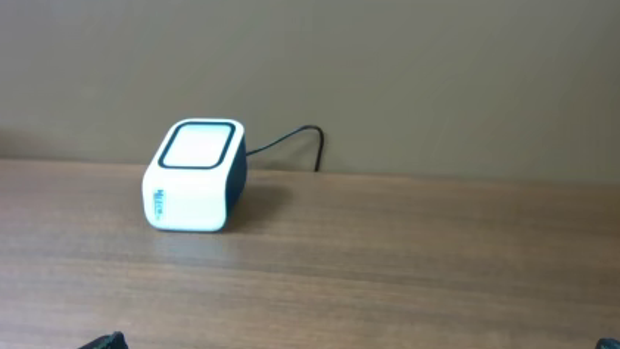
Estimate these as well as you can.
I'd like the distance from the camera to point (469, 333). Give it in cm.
About 35.1 cm

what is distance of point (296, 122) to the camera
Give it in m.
About 0.634 m

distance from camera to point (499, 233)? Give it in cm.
About 47.7 cm

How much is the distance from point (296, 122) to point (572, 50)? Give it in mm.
About 344 mm

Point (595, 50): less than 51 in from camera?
Yes

